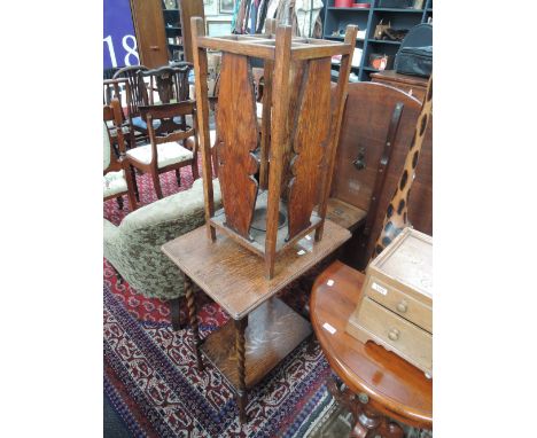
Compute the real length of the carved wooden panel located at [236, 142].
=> 19.9 inches
